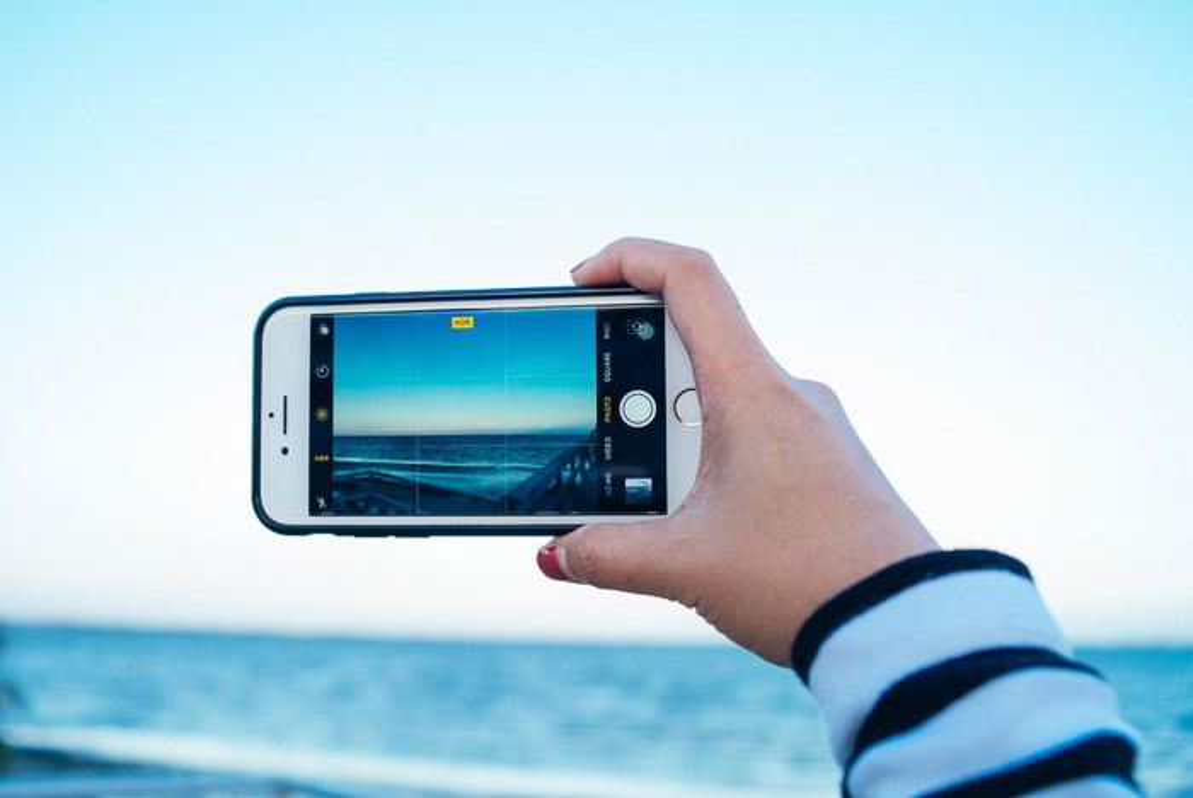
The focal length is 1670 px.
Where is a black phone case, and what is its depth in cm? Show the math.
Pixel: (389, 300)
Opposite edges: (253, 498), (628, 287)
Apparent size = √((628 − 253)² + (498 − 287)²) = 430 px
True size ≈ 12.4 cm
Depth = focal length × true size / apparent size = 1670 × 12.4 / 430 = 48.2 cm
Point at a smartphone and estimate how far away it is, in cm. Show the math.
Pixel: (471, 411)
Opposite edges: (253, 418), (699, 408)
Apparent size = √((699 − 253)² + (418 − 408)²) = 446 px
True size ≈ 13.3 cm
Depth = focal length × true size / apparent size = 1670 × 13.3 / 446 = 49.8 cm
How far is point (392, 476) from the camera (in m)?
0.496
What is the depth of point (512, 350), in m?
0.500
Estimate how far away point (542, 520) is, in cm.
47.5
